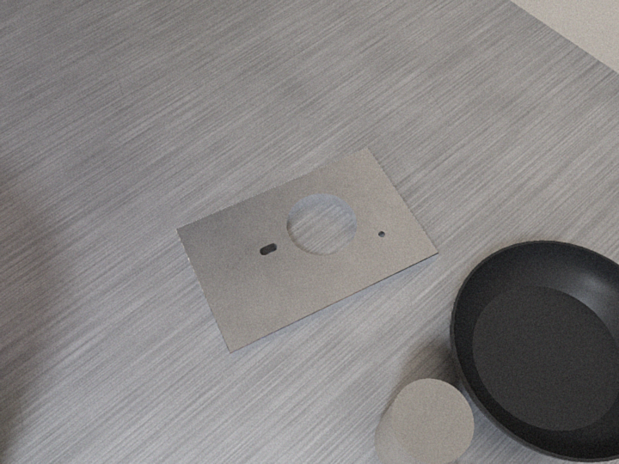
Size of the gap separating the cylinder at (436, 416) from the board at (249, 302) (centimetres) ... 7 cm
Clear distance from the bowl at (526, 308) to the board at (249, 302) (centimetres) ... 3 cm
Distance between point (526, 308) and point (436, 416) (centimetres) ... 12 cm
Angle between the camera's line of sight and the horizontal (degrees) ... 63 deg
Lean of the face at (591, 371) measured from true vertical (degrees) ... 90 deg
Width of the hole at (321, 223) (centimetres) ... 4 cm
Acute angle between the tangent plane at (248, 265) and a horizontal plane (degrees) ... 0 deg
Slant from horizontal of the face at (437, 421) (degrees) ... 0 deg
